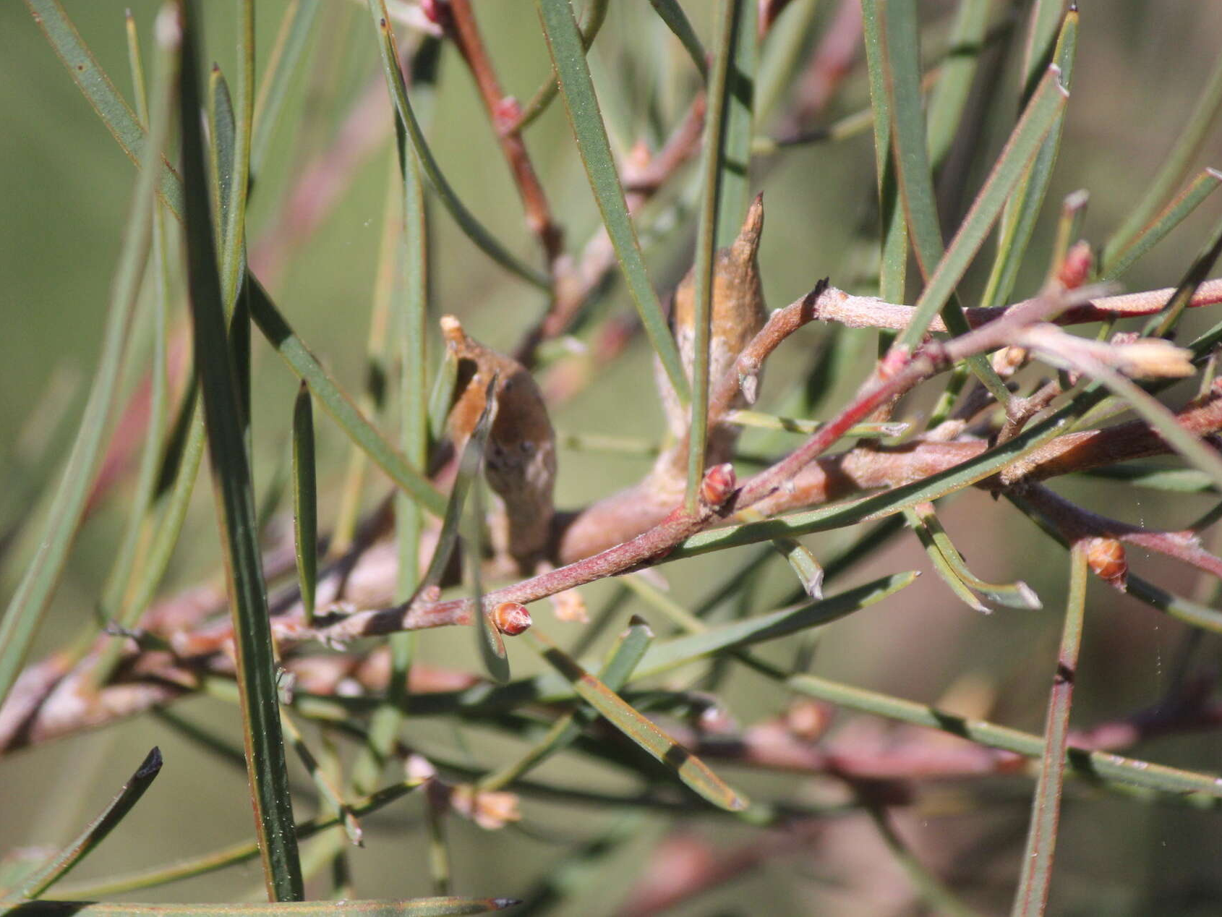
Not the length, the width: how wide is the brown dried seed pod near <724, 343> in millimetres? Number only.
8
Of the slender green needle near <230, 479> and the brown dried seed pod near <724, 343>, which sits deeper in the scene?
brown dried seed pod
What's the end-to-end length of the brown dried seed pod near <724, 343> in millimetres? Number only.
25
